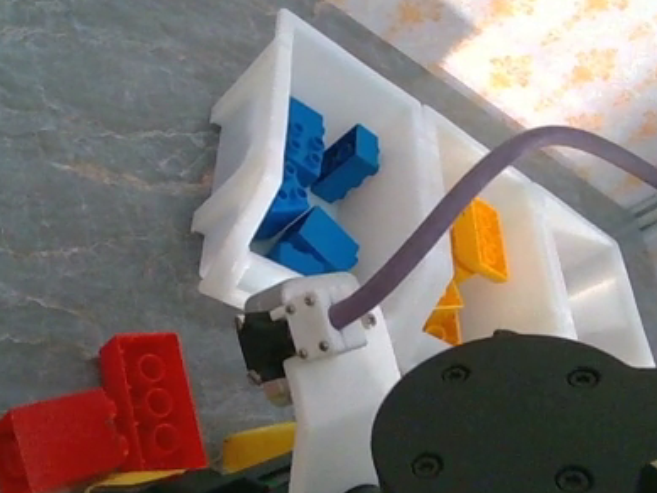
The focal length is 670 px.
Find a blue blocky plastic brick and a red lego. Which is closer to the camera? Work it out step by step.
Blue blocky plastic brick: at (350, 159), depth ≈ 43.3 cm
Red lego: at (54, 444), depth ≈ 24.4 cm
Comparison: 24.4 < 43.3
Closer to the camera: red lego
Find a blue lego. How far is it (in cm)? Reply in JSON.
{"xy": [313, 247], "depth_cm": 38.6}
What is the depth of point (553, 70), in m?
0.73
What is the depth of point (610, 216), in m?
0.84
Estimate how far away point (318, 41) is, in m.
0.41
